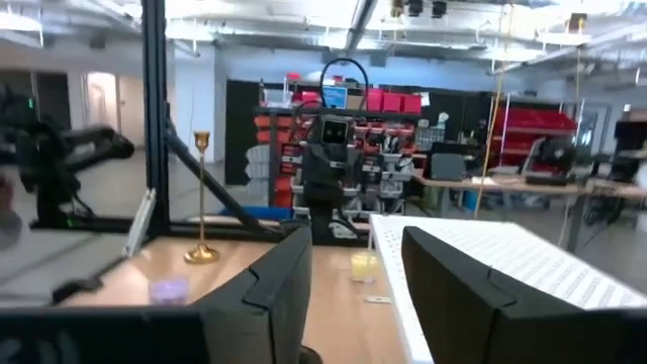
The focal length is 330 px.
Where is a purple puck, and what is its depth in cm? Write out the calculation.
Pixel: (169, 291)
Opposite edges: (150, 292), (188, 292)
Span in the image = 188 − 150 = 38 px
Actual span ≈ 4.9 cm
Distance from the camera = focal length × actual span / span in the image = 330 × 4.9 / 38 = 42.6 cm
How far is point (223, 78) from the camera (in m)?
4.593
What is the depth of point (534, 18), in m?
3.823
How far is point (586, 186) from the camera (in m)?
2.324
